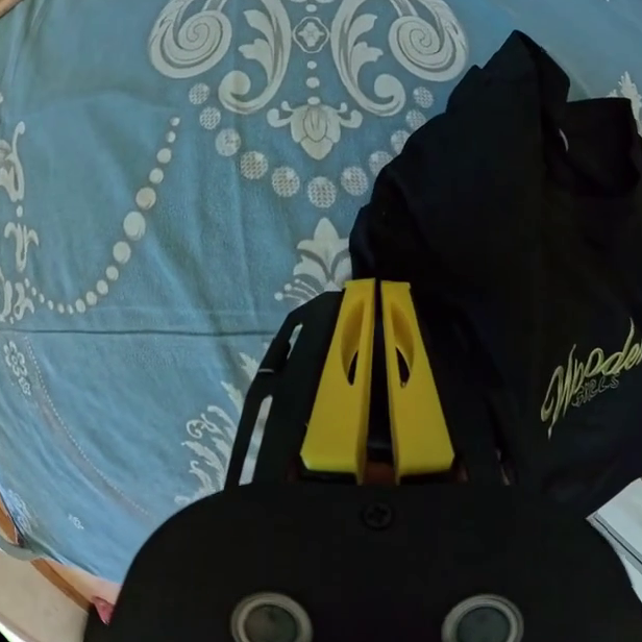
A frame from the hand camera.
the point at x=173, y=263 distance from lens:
17.8 cm
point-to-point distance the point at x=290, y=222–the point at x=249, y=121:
7.1 cm
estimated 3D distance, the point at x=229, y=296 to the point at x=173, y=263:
4.4 cm
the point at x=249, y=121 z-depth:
15.6 cm
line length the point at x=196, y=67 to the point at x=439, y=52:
17.3 cm
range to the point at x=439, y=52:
14.2 cm
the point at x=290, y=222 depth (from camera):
17.5 cm
